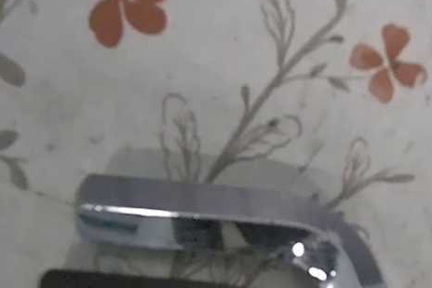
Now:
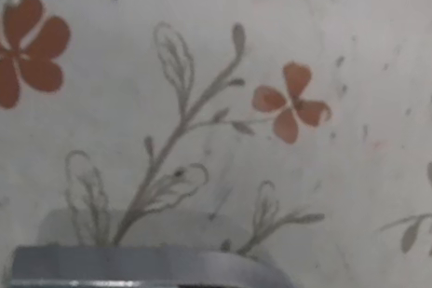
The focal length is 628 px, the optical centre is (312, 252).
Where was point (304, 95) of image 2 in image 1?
[402, 57]
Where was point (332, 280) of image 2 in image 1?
[419, 241]
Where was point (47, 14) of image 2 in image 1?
out of view
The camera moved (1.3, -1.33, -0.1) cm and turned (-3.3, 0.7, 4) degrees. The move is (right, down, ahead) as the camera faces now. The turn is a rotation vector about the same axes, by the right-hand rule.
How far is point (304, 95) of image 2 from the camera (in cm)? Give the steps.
In image 1: (402, 57)
Lens distortion: small, but non-square pixels can throw off triangulation
Depth: about 10.6 cm
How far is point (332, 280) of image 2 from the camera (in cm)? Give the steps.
In image 1: (419, 241)
Lens distortion: small
With the camera's turn undone = (419, 241) rotated by (3.3, -0.7, -4) degrees = (409, 198)
Shift in y = 198 - 280 = -82 px
Pixels from centre = 198 - 252 = -54 px
Depth = (focal length * move down - pixels from centre * move ahead) / shift = (628 * (-1.33) - (-54) * (-0.1)) / (-82) = (-835.24 - 5.4) / (-82) = -840.64 / (-82) = 10.3 cm
